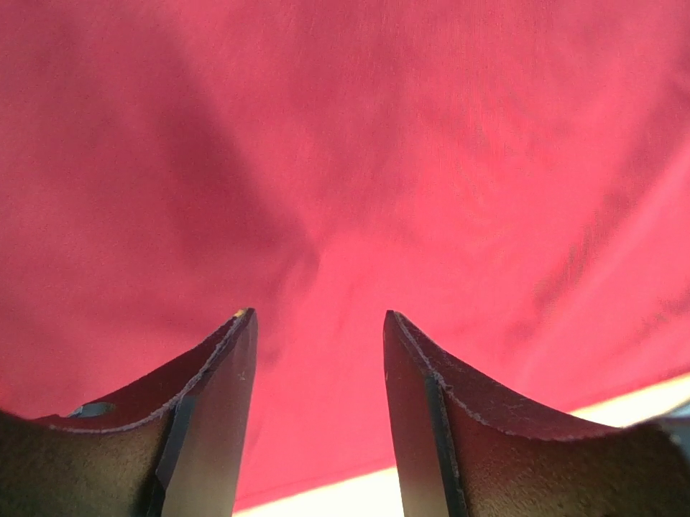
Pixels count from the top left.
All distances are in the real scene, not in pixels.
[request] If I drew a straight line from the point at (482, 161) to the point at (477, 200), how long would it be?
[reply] about 16 mm
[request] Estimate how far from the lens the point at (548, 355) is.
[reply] about 246 mm
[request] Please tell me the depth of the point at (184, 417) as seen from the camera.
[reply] about 71 mm
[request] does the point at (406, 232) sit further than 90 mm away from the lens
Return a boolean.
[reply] true
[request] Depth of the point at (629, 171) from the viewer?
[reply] about 214 mm
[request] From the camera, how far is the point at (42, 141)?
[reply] about 141 mm
